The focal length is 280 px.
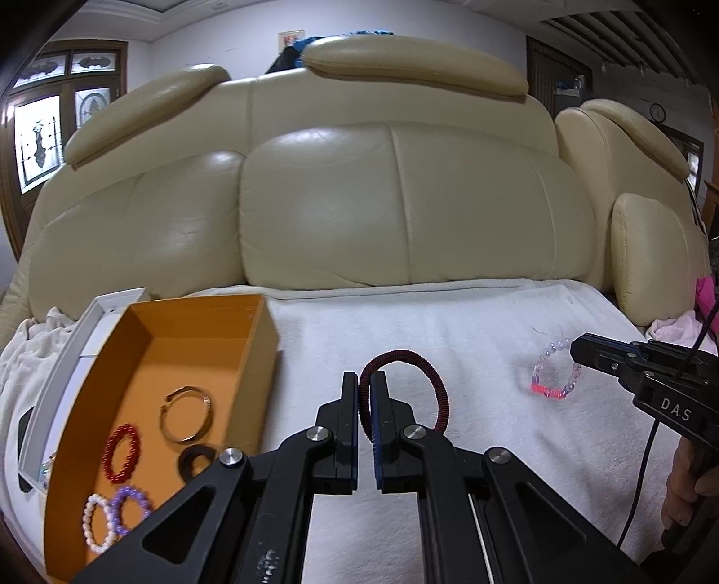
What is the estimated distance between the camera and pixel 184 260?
37.0 centimetres

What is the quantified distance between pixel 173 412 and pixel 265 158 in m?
0.39

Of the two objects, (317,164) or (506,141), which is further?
(506,141)

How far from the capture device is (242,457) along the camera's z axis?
2.55 inches

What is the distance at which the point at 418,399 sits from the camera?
0.24 meters

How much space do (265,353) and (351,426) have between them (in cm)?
17.7

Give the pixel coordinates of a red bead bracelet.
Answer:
(122, 454)

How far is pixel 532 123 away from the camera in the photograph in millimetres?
455

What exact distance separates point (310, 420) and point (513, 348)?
234 millimetres

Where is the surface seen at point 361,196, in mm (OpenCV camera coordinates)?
(2, -154, 358)

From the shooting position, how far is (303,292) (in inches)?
14.92

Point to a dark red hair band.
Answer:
(429, 373)

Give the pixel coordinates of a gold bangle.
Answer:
(187,416)

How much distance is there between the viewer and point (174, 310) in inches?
10.49

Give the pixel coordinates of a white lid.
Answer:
(68, 360)

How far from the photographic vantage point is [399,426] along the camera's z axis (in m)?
0.09

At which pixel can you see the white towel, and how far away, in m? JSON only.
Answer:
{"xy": [472, 324], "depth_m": 0.317}

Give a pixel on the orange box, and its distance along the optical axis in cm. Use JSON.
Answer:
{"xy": [252, 360], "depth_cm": 20.8}

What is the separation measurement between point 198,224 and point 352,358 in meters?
0.33

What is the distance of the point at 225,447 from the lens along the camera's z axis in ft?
0.48

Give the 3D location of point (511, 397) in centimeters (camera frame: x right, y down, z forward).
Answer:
(14.8, 8.6, 23.0)

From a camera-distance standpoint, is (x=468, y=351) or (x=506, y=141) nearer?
(x=468, y=351)

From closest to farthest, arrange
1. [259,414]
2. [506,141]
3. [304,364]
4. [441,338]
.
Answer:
[259,414], [304,364], [441,338], [506,141]
